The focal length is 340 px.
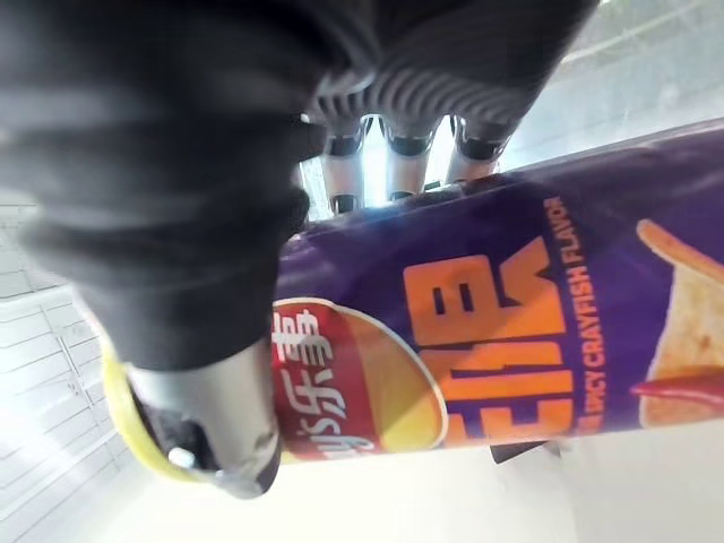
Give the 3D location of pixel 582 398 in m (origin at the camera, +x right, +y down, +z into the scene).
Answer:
(0.053, 0.026, 0.078)

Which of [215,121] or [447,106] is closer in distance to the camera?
[215,121]

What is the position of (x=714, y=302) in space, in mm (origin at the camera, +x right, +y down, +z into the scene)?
(76, 4, 71)

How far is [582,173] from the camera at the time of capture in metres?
0.080

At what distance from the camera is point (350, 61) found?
0.055 meters

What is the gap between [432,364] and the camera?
3.18 inches

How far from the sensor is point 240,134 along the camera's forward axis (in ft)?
0.156

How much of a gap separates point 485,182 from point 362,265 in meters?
0.038

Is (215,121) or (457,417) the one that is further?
(457,417)

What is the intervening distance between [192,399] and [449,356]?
55mm

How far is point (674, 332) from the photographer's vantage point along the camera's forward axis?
0.238 feet

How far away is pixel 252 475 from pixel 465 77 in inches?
3.71

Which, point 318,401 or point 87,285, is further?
point 318,401

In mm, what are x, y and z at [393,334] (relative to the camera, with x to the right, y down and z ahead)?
(10, 12, 81)

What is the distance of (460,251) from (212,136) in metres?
0.058

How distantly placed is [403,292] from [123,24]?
0.065 m

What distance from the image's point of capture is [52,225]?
0.049 metres

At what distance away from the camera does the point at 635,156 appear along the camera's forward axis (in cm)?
7.9

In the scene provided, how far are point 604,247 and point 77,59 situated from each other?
9.4 cm

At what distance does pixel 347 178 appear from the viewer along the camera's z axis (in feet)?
0.446

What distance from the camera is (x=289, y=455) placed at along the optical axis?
9.4cm
